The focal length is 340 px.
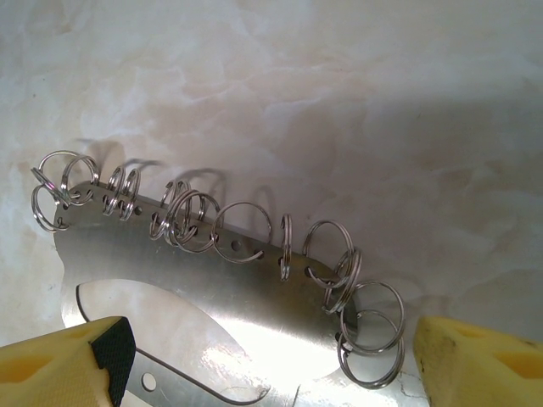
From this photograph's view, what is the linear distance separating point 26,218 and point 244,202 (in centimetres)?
12.9

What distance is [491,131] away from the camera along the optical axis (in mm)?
100

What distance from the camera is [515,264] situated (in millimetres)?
97

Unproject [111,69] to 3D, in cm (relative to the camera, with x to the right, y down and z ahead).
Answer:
(-7.6, -6.6, 15.7)

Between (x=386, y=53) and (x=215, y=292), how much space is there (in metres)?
0.11

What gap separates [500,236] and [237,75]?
108 millimetres

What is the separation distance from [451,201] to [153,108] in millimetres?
125

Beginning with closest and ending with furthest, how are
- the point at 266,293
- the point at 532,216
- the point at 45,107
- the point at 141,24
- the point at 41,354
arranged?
1. the point at 41,354
2. the point at 532,216
3. the point at 266,293
4. the point at 141,24
5. the point at 45,107

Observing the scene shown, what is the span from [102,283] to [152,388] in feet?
0.17

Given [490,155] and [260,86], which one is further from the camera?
[260,86]

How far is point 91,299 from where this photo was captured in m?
0.16

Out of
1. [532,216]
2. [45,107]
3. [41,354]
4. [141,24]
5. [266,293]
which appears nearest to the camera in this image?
[41,354]

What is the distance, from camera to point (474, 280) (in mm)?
101

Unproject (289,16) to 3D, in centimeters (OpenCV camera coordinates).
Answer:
(0.7, -7.2, 12.5)

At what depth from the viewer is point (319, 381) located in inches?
4.58

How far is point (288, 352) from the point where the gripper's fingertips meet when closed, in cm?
3.3

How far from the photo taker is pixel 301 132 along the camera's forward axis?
0.12m

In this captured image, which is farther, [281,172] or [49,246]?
[49,246]

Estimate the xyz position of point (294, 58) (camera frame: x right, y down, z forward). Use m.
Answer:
(0.009, -0.055, 0.124)

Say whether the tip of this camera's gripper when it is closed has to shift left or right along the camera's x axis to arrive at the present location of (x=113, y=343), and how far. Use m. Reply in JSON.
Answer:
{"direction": "left", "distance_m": 0.041}

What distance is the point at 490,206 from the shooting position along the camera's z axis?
0.10 meters

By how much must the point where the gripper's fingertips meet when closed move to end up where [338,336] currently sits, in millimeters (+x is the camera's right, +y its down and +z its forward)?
(23, 9, 21)

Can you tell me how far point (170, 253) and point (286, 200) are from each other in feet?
0.18

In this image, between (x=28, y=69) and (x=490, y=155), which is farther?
(x=28, y=69)

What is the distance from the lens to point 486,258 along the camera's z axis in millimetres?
100

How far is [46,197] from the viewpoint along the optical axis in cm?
17.1

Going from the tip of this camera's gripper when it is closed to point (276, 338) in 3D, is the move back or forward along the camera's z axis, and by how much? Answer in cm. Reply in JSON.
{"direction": "forward", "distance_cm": 2.9}
